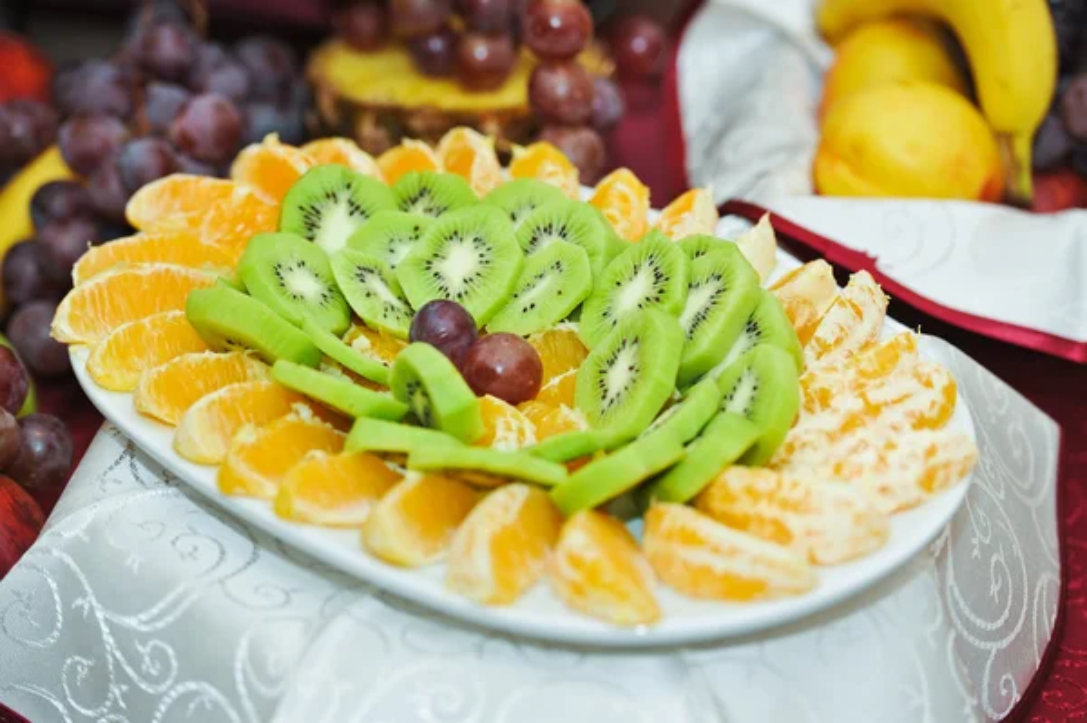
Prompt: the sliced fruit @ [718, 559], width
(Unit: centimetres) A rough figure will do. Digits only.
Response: 2

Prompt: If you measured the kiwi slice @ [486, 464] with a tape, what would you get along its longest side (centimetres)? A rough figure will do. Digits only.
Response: 5

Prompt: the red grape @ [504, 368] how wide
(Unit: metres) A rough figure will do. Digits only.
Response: 0.02

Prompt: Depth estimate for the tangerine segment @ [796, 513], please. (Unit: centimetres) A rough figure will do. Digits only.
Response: 53

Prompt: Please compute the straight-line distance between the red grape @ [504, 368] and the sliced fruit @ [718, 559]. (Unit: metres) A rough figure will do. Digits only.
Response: 0.11

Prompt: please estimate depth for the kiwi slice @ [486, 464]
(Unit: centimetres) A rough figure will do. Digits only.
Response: 54

